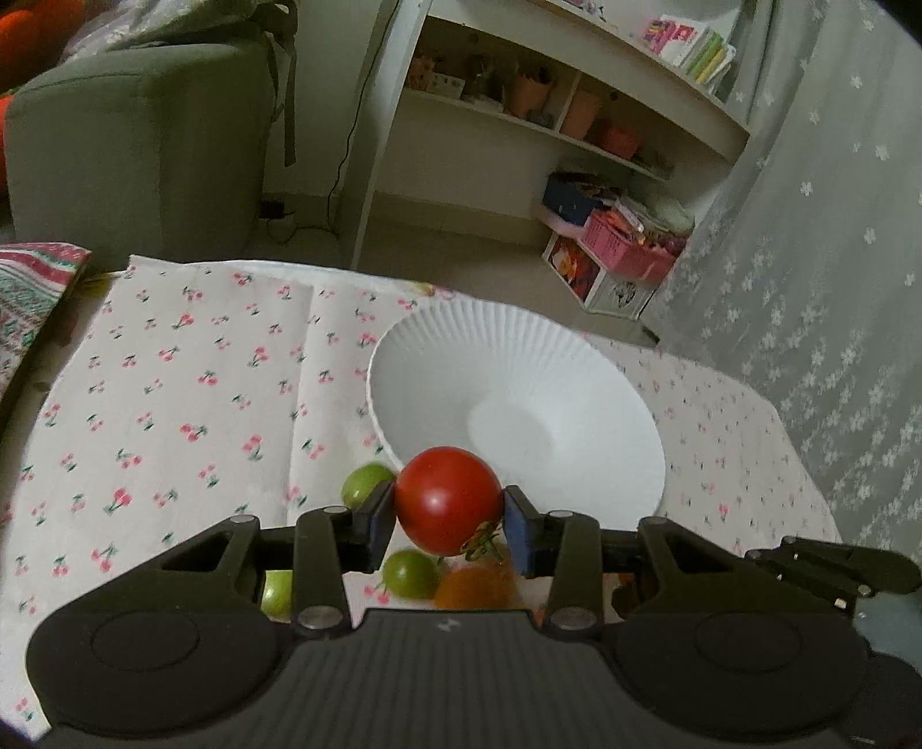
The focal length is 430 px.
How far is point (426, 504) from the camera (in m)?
0.133
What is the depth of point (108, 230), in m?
0.266
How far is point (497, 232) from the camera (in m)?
1.371
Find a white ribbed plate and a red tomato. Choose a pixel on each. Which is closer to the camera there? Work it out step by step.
White ribbed plate: pixel (577, 358), depth ≈ 33.9 cm
Red tomato: pixel (447, 499), depth ≈ 13.2 cm
Depths: 13.2 < 33.9
Closer to the camera: red tomato
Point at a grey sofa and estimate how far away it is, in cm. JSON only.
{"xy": [144, 144], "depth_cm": 23.0}
